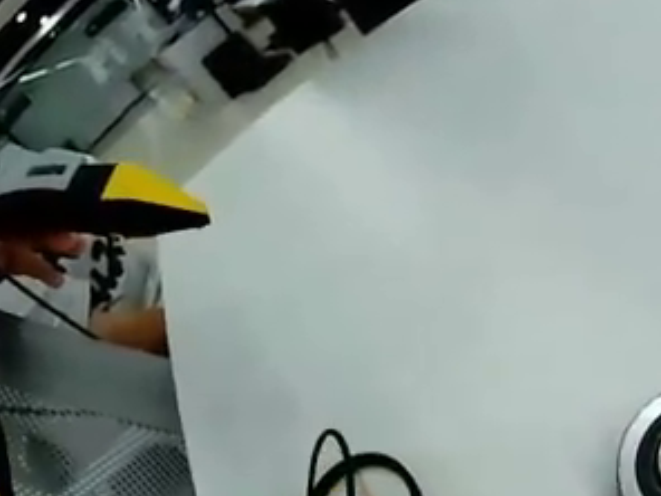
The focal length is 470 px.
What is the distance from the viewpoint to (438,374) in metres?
0.17

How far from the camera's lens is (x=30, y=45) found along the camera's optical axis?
141.92 inches

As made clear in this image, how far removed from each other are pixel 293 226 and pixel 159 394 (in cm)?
13.4

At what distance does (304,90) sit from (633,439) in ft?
1.40

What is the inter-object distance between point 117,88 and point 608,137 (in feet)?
15.28

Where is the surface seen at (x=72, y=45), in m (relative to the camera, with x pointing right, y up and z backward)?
(-2.482, 1.959, -3.756)

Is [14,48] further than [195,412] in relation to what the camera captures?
Yes

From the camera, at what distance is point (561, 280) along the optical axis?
159mm

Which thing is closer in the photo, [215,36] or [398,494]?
[398,494]

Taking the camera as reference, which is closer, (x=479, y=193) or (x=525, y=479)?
(x=525, y=479)

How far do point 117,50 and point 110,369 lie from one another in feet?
14.88

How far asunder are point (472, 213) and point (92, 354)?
23.2cm

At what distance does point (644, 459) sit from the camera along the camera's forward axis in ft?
0.29

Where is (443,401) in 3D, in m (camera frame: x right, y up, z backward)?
(0.039, -0.054, -0.156)

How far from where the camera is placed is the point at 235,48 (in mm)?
3035

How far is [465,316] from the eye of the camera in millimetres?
175

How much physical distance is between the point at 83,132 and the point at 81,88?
447mm

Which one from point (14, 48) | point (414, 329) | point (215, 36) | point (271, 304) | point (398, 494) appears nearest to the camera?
point (398, 494)

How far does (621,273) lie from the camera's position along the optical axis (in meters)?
0.14

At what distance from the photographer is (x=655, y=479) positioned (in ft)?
0.28

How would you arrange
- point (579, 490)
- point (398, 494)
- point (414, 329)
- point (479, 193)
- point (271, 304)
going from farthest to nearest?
1. point (271, 304)
2. point (479, 193)
3. point (414, 329)
4. point (398, 494)
5. point (579, 490)

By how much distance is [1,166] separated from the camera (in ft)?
0.65

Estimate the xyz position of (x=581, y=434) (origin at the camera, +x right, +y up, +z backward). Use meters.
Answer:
(0.075, -0.055, -0.119)
